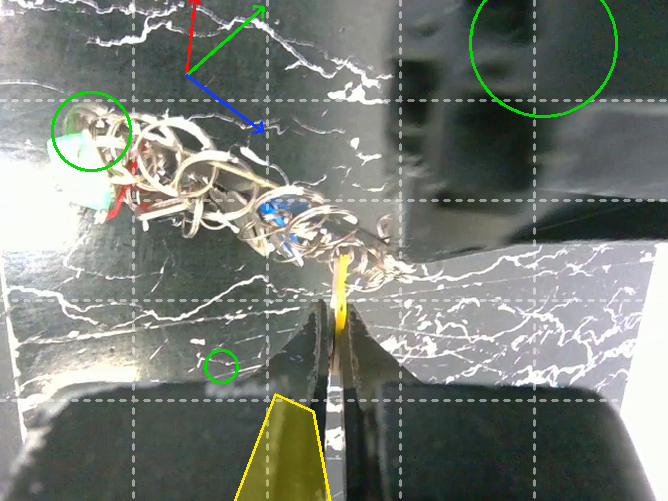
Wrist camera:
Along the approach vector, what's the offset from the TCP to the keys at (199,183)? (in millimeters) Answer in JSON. {"result_mm": 98}
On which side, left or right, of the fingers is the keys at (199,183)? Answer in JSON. {"result": "left"}
